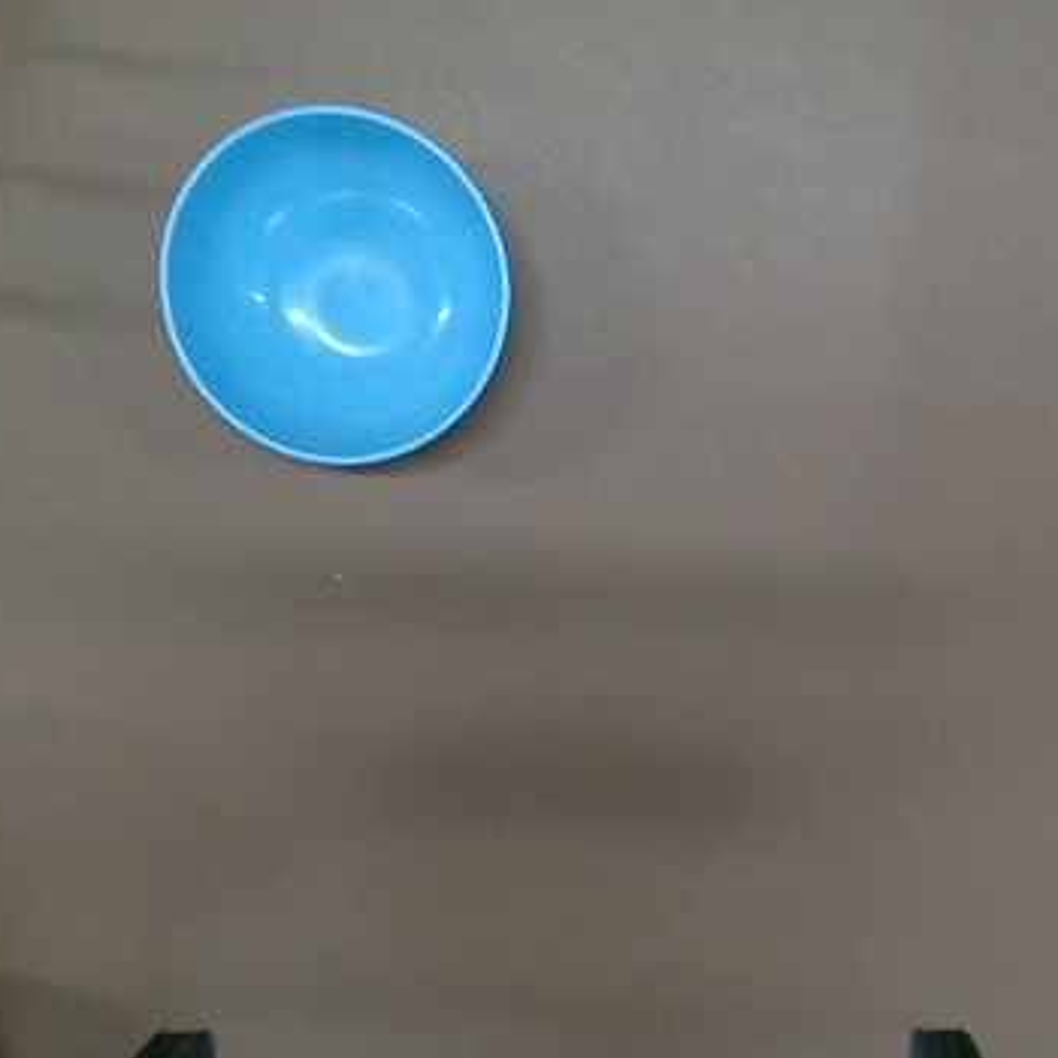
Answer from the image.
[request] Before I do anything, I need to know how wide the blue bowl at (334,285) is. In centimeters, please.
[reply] 13.7 centimeters.
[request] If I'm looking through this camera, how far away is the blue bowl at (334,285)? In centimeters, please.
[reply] 49.3 centimeters.
